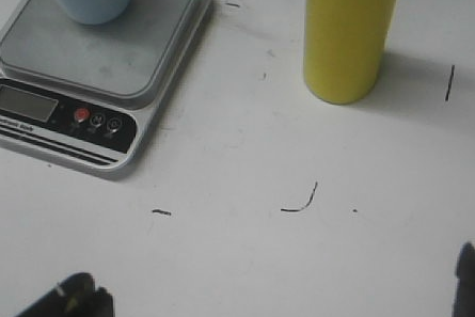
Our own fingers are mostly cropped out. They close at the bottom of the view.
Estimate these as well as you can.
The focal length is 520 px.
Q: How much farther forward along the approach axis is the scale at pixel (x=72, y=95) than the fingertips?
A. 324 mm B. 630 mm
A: A. 324 mm
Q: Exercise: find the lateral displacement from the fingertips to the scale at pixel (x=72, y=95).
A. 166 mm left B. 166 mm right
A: A. 166 mm left
